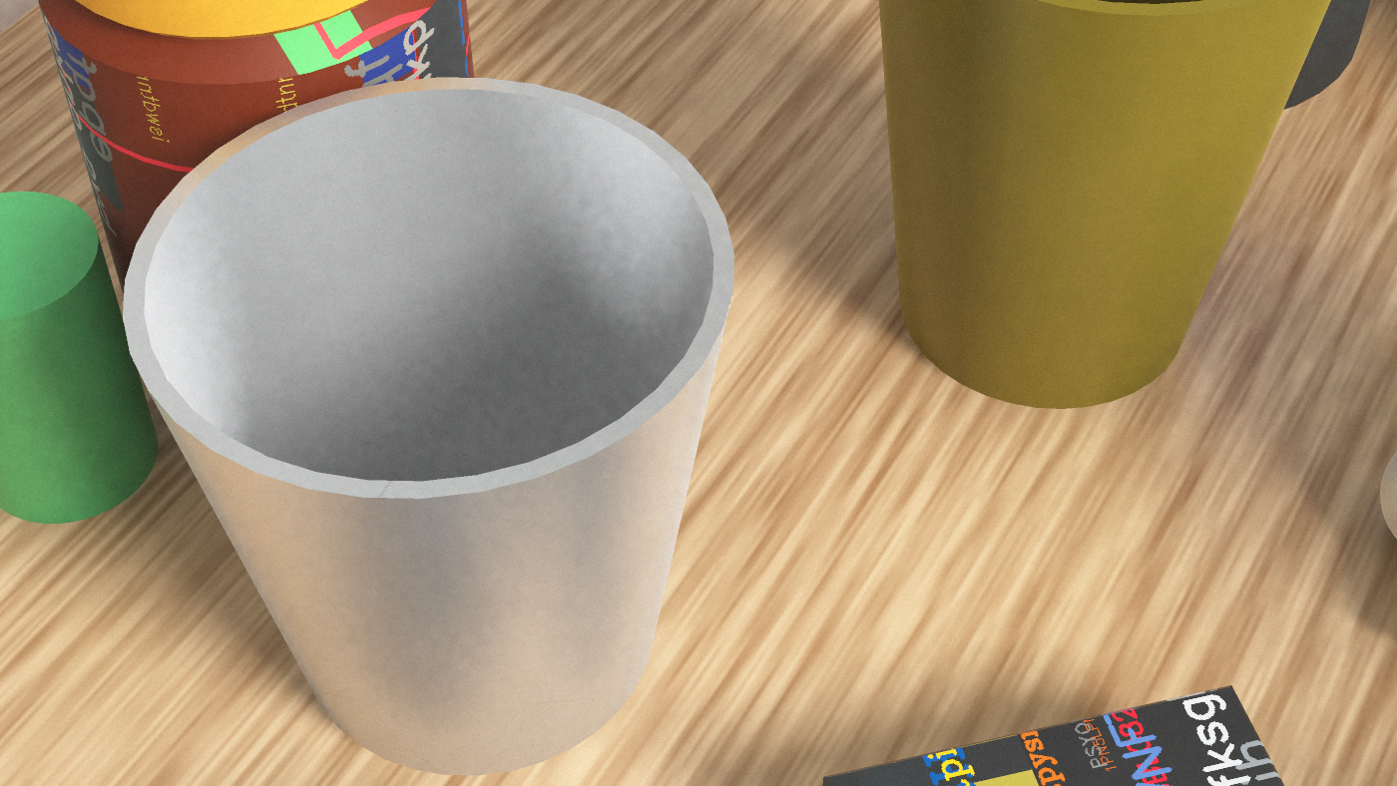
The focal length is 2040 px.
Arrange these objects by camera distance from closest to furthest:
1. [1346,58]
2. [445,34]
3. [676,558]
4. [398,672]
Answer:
[398,672] < [445,34] < [676,558] < [1346,58]

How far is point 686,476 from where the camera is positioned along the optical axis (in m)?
0.310

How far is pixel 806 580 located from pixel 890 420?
1.67 inches

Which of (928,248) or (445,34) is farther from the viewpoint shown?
(928,248)

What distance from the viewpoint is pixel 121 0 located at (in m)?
0.315

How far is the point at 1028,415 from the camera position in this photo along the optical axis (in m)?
0.394

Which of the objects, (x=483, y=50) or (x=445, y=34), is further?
(x=483, y=50)

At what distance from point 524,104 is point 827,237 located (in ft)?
0.389

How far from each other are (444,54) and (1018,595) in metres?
0.138

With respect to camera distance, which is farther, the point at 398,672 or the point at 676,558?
the point at 676,558

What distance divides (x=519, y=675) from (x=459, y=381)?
67mm

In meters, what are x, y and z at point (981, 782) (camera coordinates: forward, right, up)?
(0.305, 0.042, -0.058)

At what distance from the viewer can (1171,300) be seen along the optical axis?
376 mm

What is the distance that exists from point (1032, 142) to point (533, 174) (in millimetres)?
83

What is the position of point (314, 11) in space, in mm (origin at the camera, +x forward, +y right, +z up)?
(318, -60, 59)

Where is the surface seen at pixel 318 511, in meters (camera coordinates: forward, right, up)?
(0.272, -0.051, -0.016)

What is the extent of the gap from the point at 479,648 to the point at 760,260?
145mm

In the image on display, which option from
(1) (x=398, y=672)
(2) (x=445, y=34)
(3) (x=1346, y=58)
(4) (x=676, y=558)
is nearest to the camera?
(1) (x=398, y=672)

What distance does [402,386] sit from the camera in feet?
1.172

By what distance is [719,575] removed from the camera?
1.205 feet

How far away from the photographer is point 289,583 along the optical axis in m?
0.297

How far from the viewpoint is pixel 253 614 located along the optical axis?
0.361 meters

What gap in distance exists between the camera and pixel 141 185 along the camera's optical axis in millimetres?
341
